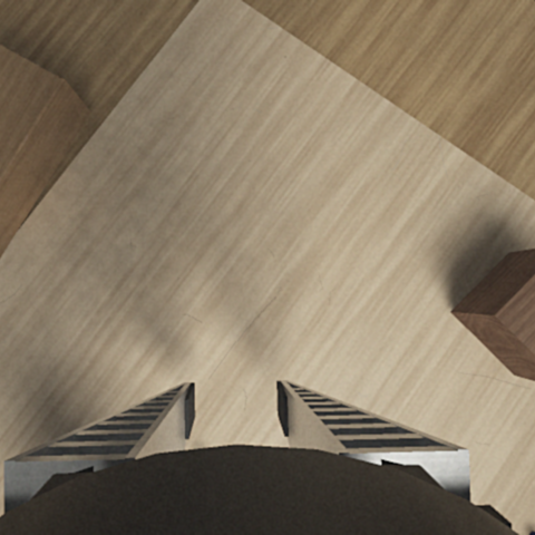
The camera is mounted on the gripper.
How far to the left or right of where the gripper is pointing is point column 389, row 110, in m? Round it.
0.08 meters right or so.
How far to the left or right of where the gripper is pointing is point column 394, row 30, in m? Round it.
0.08 meters right or so.
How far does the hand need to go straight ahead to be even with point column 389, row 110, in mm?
Approx. 23 millimeters.
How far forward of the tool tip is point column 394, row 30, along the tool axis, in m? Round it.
0.03 meters in the pointing direction.
